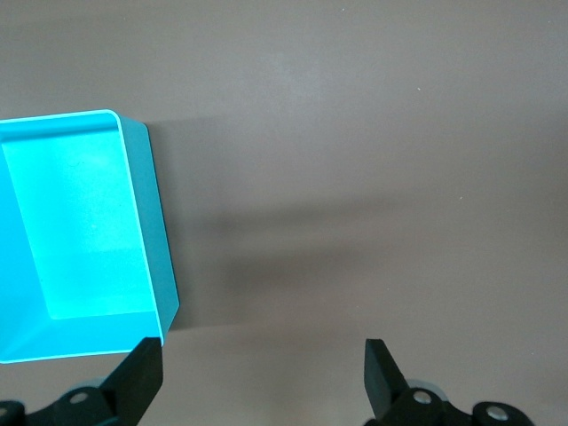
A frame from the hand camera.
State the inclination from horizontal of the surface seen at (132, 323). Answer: 87 degrees
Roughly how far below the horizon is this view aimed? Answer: 78 degrees
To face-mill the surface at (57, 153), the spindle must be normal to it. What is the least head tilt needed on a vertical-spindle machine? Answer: 1 degree
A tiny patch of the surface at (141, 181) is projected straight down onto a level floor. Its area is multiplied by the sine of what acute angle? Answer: 5 degrees
